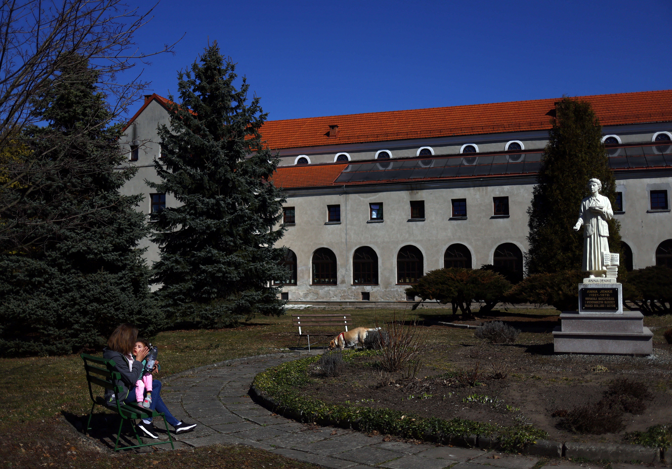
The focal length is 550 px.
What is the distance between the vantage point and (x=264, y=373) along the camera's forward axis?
32.6 feet

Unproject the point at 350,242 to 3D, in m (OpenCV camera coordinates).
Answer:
(0.85, 0.47, 31.95)

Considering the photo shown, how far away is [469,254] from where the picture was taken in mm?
30219

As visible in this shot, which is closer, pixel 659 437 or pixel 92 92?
pixel 659 437

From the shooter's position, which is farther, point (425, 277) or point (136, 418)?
point (425, 277)

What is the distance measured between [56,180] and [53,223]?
1.91 m

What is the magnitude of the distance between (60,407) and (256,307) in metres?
12.5

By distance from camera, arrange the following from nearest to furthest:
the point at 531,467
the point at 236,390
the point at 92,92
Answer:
the point at 531,467 → the point at 236,390 → the point at 92,92

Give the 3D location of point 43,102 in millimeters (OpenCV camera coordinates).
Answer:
(-4352, -1964, 8195)

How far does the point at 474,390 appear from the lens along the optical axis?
25.5 ft

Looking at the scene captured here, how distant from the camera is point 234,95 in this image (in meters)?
20.9

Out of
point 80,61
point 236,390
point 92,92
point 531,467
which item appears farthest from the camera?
point 92,92

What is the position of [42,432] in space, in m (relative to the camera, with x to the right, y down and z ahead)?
(-3.36, 2.27, 6.31)

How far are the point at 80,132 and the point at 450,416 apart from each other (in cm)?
690

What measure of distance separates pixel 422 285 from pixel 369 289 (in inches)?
463

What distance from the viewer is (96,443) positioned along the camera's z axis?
6.14 meters

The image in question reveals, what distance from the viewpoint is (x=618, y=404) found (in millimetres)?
6586

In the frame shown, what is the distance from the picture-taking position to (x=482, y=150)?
36375mm

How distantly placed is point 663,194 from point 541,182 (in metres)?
6.41

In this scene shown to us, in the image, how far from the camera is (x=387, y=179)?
32062 mm

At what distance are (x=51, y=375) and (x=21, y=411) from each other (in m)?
3.36

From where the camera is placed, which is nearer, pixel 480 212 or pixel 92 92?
pixel 92 92

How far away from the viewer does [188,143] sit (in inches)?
801
